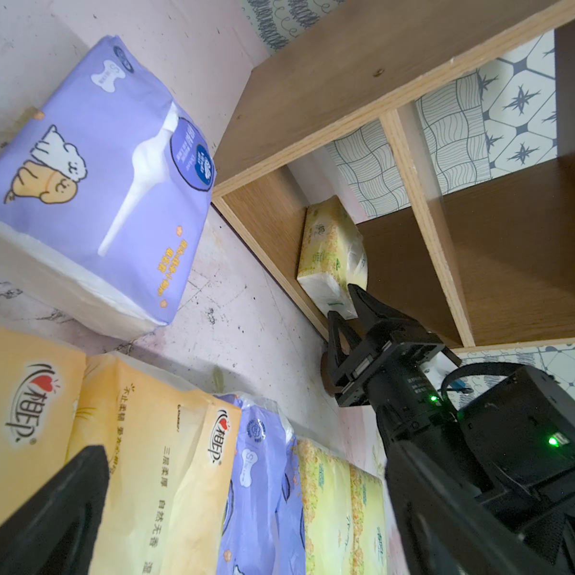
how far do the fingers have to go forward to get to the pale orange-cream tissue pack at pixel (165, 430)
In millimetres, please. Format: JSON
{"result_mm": 52}
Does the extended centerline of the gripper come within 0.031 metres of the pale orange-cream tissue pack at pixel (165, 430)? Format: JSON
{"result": false}
